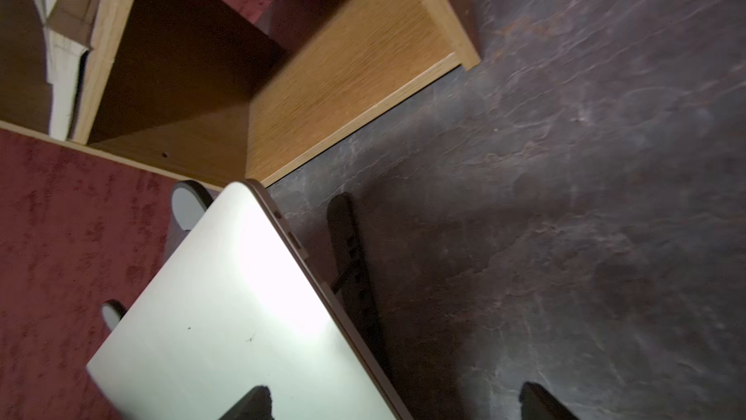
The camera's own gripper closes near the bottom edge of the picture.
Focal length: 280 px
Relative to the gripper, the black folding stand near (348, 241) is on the left.
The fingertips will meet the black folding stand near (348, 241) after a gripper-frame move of 1.6 inches left, 0.9 inches down and 6.5 inches forward.
